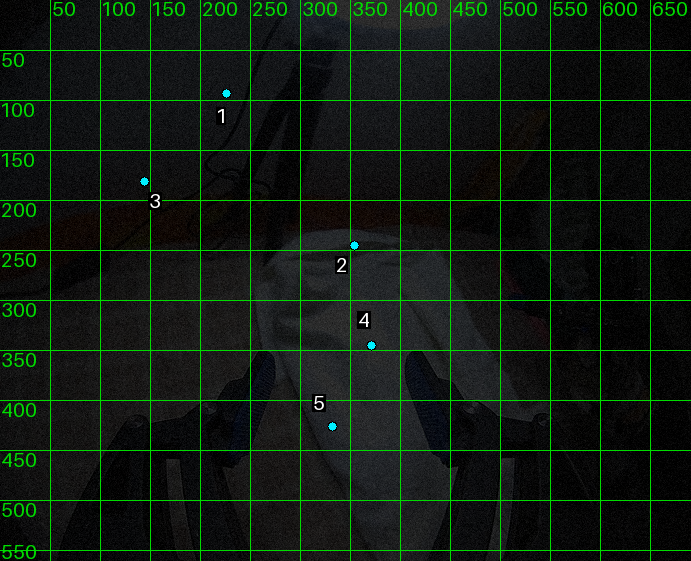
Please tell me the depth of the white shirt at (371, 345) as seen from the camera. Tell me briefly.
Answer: Seen from the camera, the white shirt at (371, 345) lies at a depth of 0.198 m.
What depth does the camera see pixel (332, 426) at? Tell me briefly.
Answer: Pixel (332, 426) lies at roughly 0.148 m from the camera.
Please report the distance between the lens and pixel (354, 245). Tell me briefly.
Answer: The distance between the lens and pixel (354, 245) is 0.255 m.
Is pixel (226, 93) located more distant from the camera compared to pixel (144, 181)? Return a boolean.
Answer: false
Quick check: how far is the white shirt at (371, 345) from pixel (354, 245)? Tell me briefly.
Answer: The Euclidean distance from the white shirt at (371, 345) to pixel (354, 245) measures 0.102 m.
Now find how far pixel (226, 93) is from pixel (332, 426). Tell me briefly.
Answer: The estimated distance from pixel (226, 93) to pixel (332, 426) is 0.266 m.
